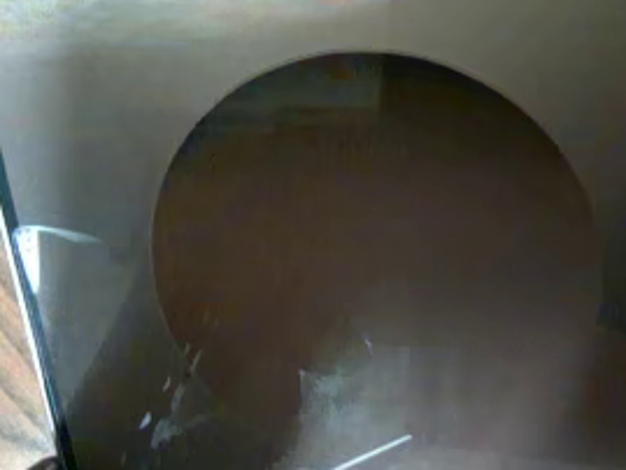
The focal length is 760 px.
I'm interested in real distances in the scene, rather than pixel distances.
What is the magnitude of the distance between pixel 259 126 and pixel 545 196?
30 mm

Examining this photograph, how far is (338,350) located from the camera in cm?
8.5

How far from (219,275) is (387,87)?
1.08 inches

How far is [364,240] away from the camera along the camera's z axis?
8.0cm

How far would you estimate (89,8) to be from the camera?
0.078 m

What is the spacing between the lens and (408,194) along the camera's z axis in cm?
7.8

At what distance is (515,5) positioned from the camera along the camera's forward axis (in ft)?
0.231

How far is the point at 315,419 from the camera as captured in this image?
88 millimetres

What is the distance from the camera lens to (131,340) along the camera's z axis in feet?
0.290

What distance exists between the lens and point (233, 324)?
8.6 cm

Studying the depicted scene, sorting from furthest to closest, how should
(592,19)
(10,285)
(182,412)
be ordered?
1. (10,285)
2. (182,412)
3. (592,19)

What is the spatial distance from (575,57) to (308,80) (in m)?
0.026

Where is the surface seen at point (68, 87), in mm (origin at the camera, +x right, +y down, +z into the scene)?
(-24, -15, 80)

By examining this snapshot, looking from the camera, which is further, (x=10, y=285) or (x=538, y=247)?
(x=10, y=285)

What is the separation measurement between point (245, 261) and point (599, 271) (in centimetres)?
3.8

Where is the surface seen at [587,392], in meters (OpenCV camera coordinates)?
(0.031, 0.018, 0.081)

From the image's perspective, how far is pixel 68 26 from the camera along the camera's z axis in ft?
0.258

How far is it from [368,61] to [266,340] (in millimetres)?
33

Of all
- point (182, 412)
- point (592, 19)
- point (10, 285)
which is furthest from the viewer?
point (10, 285)

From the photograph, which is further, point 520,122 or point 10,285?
point 10,285

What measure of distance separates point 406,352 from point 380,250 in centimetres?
1.2

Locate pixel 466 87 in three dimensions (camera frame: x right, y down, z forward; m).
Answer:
(0.015, -0.015, 0.073)
